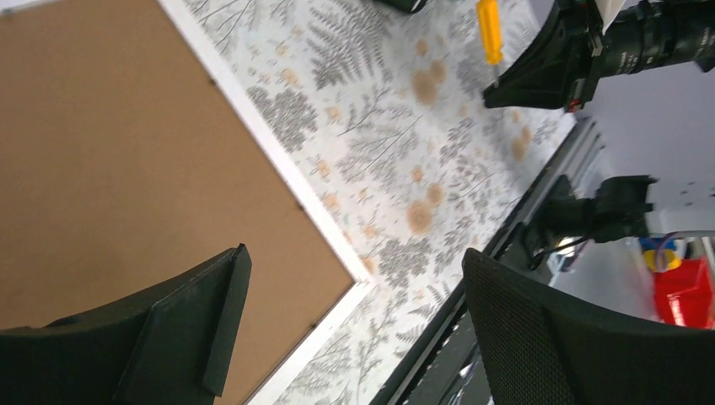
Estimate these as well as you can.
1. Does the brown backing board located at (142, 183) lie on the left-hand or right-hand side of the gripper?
left
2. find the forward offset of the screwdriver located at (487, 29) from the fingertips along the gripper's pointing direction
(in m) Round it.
0.25 metres
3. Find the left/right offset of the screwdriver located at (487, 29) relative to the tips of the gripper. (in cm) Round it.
right: 12 centimetres
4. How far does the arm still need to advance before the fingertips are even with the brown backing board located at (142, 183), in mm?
96 millimetres
